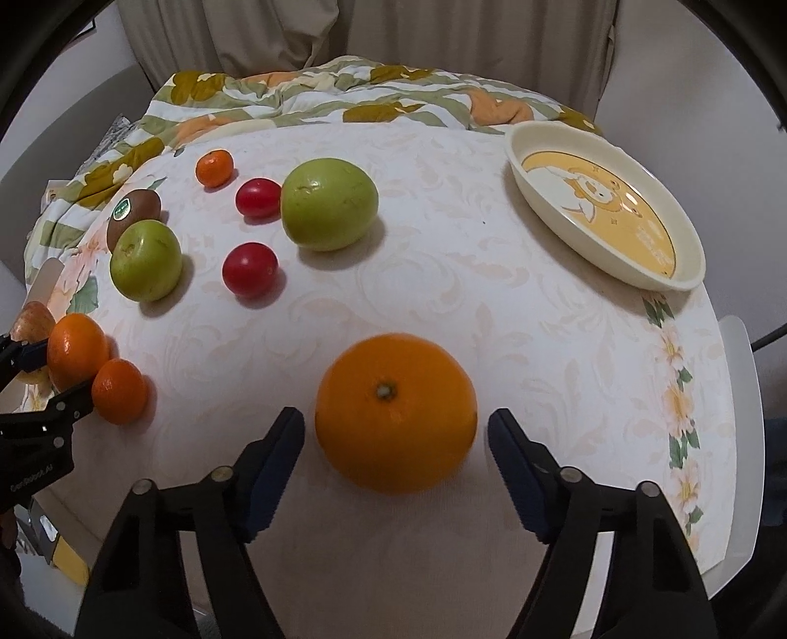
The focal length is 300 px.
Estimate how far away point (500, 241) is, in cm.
17.7
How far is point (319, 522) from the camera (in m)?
0.109
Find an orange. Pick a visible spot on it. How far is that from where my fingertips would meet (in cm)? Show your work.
Where the fingertips would meet: at (396, 419), depth ≈ 12.9 cm
Orange: at (397, 409), depth ≈ 8.6 cm
Forward = object depth - fingertip depth = 8.6 - 12.9 = -4.3 cm
Right of the fingertips ≈ 0.0 cm
Down from the fingertips ≈ -1.5 cm
Total distance = √(forward² + right² + down²) = √((-4.3)² + 0.0² + (-1.5)²) = 4.6 cm
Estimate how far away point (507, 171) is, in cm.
21.6
